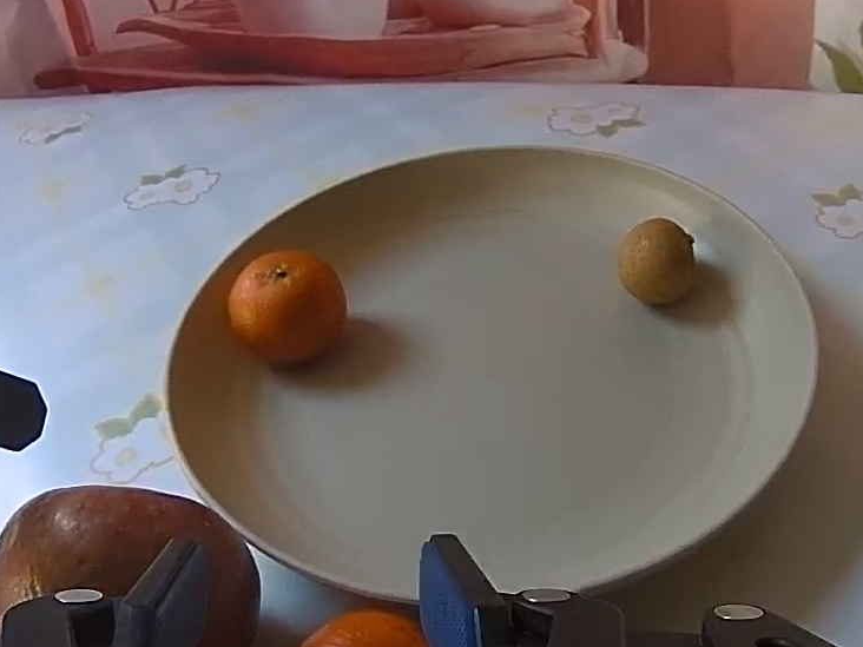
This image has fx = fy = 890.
### In a left-to-right scan of the image, is the mandarin located at (287, 305) met after or before the midpoint?
before

### If a laser pointer held at the small tan fruit located at (656, 261) put its dot on the mandarin located at (287, 305), in which direction across the image was it shining, left or right?
left

### If you cut the picture in two and binned the half with the part of the cream plate located at (732, 459), which half, left or right, did you bin?
right

